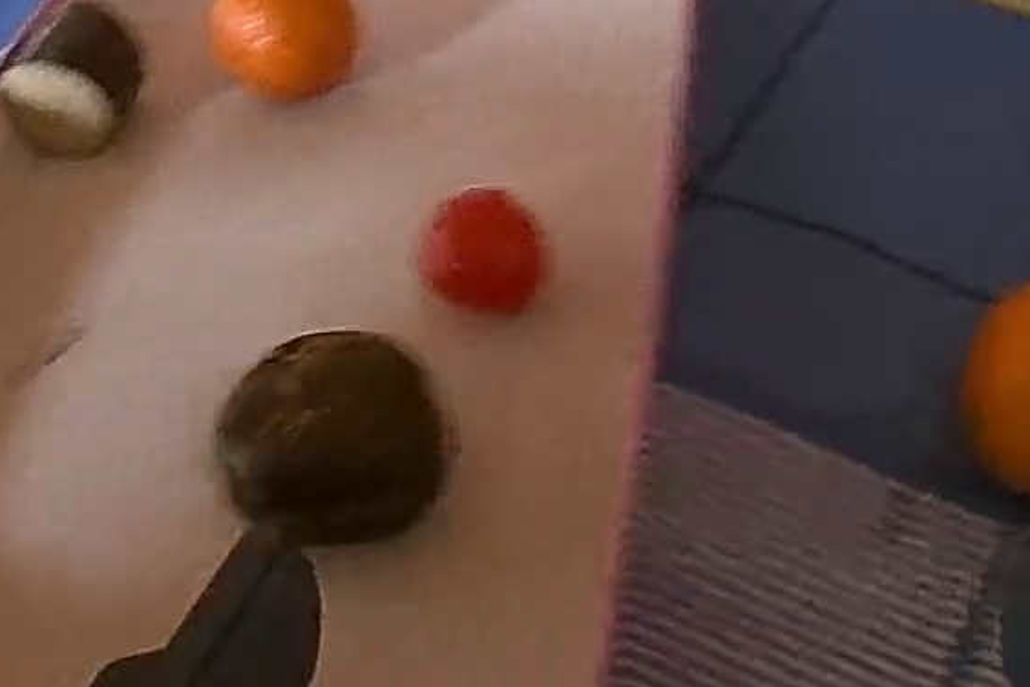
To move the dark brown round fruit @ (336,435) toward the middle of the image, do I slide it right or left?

right

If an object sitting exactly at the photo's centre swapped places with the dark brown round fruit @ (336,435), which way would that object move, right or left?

left

